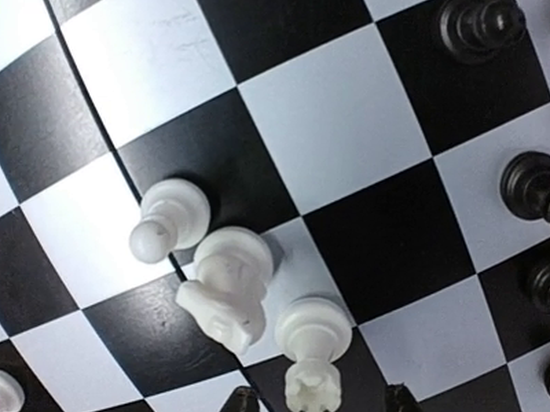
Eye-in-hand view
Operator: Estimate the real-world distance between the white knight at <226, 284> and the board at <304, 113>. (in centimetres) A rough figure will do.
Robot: around 4 cm
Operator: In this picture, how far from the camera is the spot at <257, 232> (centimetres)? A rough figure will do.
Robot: around 11 cm
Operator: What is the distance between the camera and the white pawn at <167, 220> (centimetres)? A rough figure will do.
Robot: around 9 cm
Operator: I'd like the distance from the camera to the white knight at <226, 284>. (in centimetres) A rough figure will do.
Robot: around 9 cm
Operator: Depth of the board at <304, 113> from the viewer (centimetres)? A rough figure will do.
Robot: around 10 cm
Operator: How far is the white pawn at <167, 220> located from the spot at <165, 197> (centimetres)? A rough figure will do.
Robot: around 1 cm
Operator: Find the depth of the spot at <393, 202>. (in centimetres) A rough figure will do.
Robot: around 10 cm
